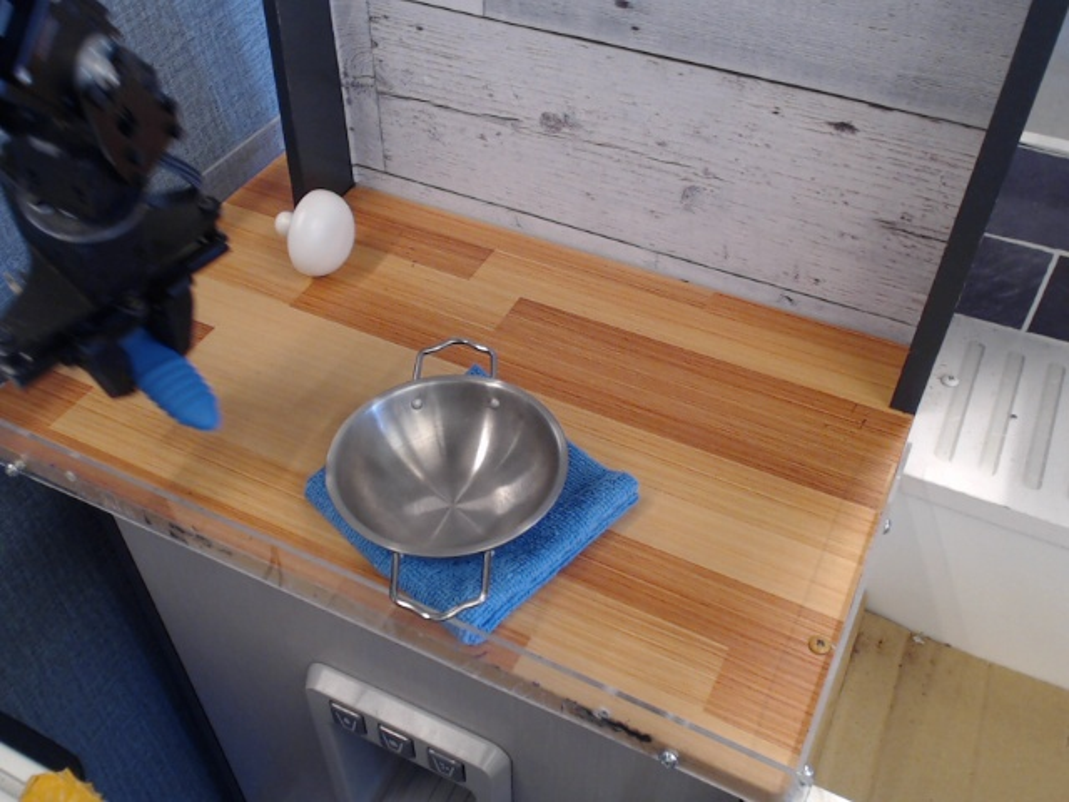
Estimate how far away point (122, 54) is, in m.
0.301
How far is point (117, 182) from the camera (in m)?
0.342
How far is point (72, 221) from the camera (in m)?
0.343
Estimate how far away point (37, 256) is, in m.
0.386
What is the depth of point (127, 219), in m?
0.347
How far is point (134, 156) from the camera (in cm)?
33.0
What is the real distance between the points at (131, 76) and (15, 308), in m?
0.113
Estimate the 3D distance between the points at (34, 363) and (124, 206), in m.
0.079
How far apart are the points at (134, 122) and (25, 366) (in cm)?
11.4
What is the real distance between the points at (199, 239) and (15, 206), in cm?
7.4
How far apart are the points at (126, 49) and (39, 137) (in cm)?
4.2
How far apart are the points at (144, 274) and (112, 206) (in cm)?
4.9
